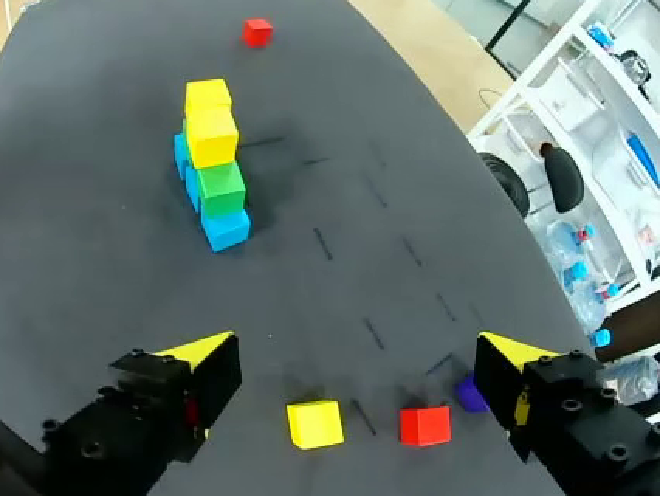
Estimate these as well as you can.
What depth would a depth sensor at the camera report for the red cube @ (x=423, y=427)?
The camera is 21.3 cm from the red cube @ (x=423, y=427).

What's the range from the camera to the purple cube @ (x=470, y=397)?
I'd say 25.2 cm.

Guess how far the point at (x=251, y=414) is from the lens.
Maybe 21.1 cm.

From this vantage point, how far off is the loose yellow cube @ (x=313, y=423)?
Its depth is about 19.3 cm.

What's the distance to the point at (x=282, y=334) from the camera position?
The point at (x=282, y=334) sits about 24.5 cm away.

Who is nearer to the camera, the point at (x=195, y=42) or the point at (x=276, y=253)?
The nearer one is the point at (x=276, y=253).

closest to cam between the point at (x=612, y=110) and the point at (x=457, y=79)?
The point at (x=612, y=110), it seems.

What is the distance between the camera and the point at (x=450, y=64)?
Its depth is about 207.9 cm.

